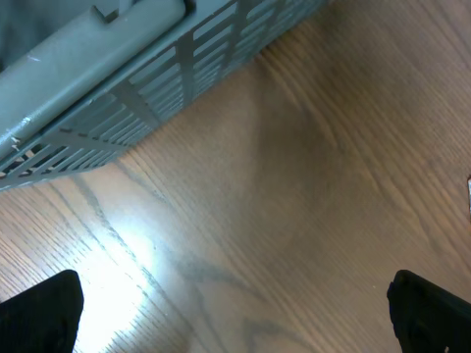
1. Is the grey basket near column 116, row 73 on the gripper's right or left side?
left
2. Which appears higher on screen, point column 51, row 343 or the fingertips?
the fingertips
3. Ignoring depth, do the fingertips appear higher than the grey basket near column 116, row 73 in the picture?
no
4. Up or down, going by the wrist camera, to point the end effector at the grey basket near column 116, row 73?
up
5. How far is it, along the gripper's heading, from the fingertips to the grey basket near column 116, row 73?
0.059 m
